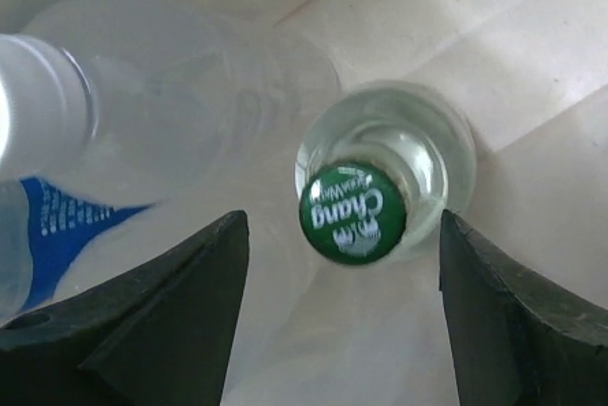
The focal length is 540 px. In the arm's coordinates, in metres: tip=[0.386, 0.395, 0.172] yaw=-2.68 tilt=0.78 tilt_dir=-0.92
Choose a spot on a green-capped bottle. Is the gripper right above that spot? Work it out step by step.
Green-capped bottle: pixel (384, 160)
Going straight down, the gripper lands at: (341, 223)
Error right in the picture ≈ 0.013 m
Error up in the picture ≈ 0.019 m
Picture right, in the arm's axes = (cos(yaw), sin(yaw)) = (cos(-2.68), sin(-2.68)) = (-0.895, -0.445)
Picture up, in the arm's axes = (-sin(yaw), cos(yaw)) = (0.445, -0.895)
Move = error right * picture right + error up * picture up = 0.013 * (-0.895, -0.445) + 0.019 * (0.445, -0.895) = (-0.003, -0.023) m
Goal = tip + move = (0.386, 0.395) + (-0.003, -0.023) = (0.383, 0.372) m
Length of the move = sqrt((-0.003)^2 + (-0.023)^2) = 0.023 m
Lined up (within 0.02 m)? 0.023 >= 0.02, so no
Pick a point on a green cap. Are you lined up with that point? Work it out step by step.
Green cap: pixel (351, 208)
Going straight down, the gripper lands at: (341, 223)
Error right in the picture ≈ 0.007 m
Error up in the picture ≈ 0.009 m
Picture right, in the arm's axes = (cos(yaw), sin(yaw)) = (cos(-2.68), sin(-2.68)) = (-0.895, -0.445)
Picture up, in the arm's axes = (-sin(yaw), cos(yaw)) = (0.445, -0.895)
Move = error right * picture right + error up * picture up = 0.007 * (-0.895, -0.445) + 0.009 * (0.445, -0.895) = (-0.002, -0.011) m
Goal = tip + move = (0.386, 0.395) + (-0.002, -0.011) = (0.384, 0.384) m
Length of the move = sqrt((-0.002)^2 + (-0.011)^2) = 0.011 m
Lined up (within 0.02 m)? 0.011 < 0.02, so yes
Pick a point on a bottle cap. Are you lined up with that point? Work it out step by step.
Bottle cap: pixel (2, 108)
Going straight down, the gripper lands at: (341, 223)
Error right in the picture ≈ -0.051 m
Error up in the picture ≈ 0.033 m
Picture right, in the arm's axes = (cos(yaw), sin(yaw)) = (cos(-2.68), sin(-2.68)) = (-0.895, -0.445)
Picture up, in the arm's axes = (-sin(yaw), cos(yaw)) = (0.445, -0.895)
Move = error right * picture right + error up * picture up = -0.051 * (-0.895, -0.445) + 0.033 * (0.445, -0.895) = (0.060, -0.007) m
Goal = tip + move = (0.386, 0.395) + (0.060, -0.007) = (0.446, 0.388) m
Length of the move = sqrt(0.060^2 + (-0.007)^2) = 0.060 m
Lined up (within 0.02 m)? 0.060 >= 0.02, so no
